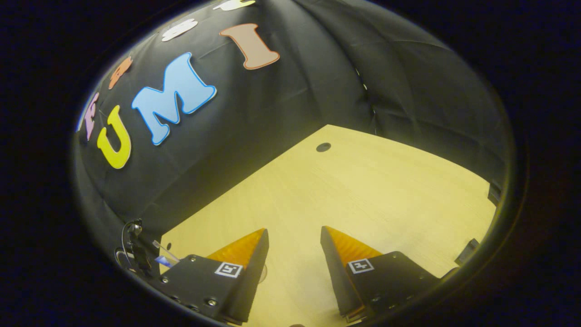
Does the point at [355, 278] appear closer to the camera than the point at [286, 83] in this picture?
Yes.
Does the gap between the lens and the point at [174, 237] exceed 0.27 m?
Yes.
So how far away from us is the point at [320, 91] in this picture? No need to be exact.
Approximately 0.47 m.
